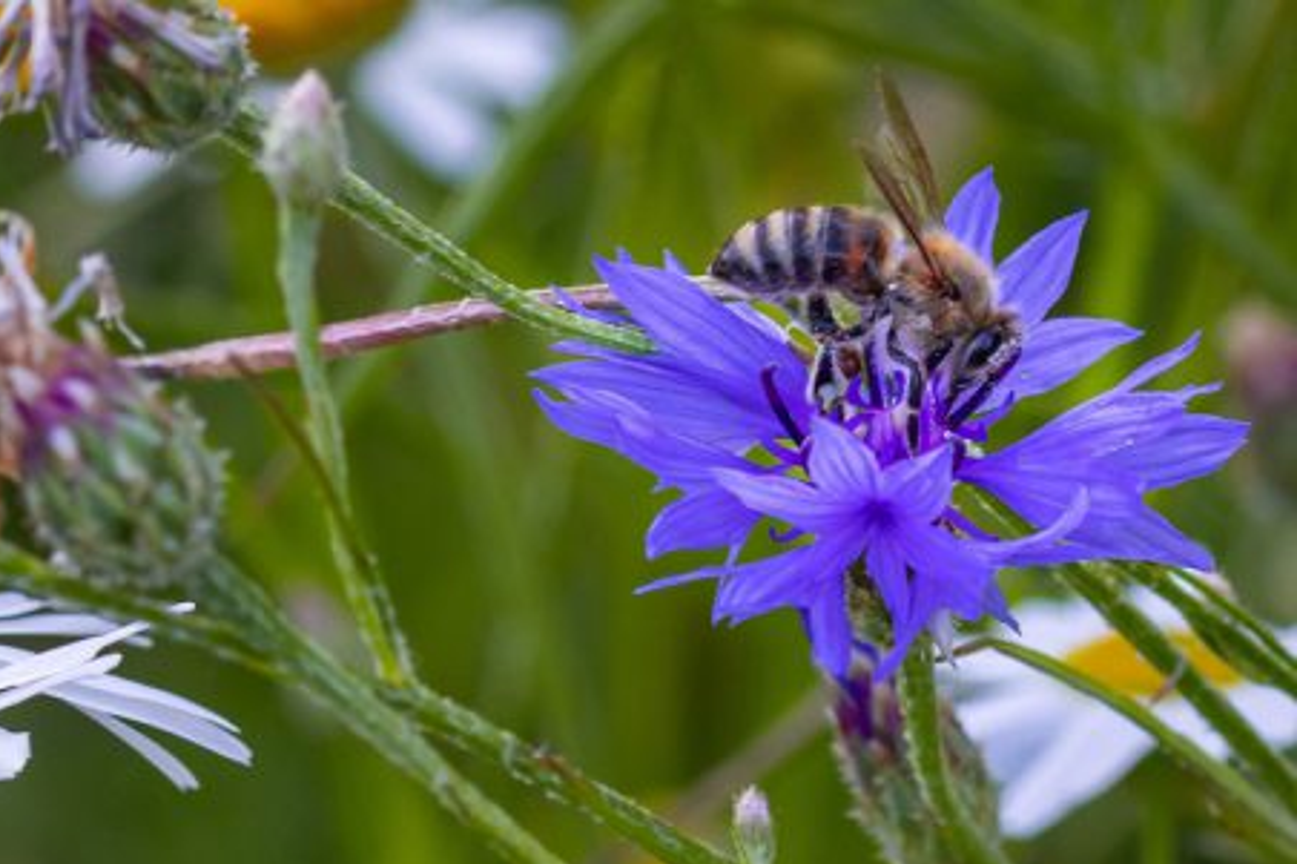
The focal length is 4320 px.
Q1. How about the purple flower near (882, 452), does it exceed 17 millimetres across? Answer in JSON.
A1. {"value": true}

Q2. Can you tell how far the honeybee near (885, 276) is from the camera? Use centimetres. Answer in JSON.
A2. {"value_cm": 24.3}

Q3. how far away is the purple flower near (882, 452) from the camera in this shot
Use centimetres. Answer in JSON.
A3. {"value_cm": 22.6}

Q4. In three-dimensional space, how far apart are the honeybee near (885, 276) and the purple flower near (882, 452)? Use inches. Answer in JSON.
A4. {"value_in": 0.8}

